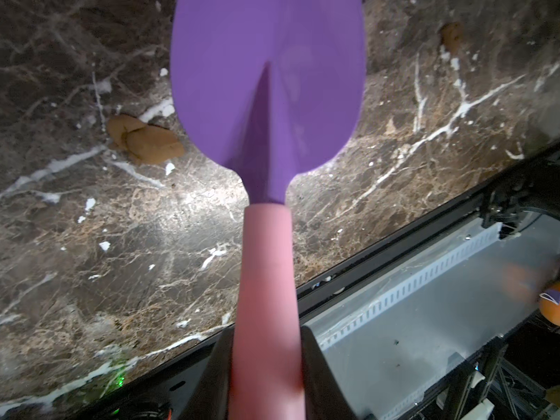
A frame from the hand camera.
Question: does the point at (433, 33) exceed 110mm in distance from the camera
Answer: Yes

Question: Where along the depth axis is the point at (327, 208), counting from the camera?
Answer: Approximately 240mm

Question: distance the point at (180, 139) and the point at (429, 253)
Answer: Approximately 356mm

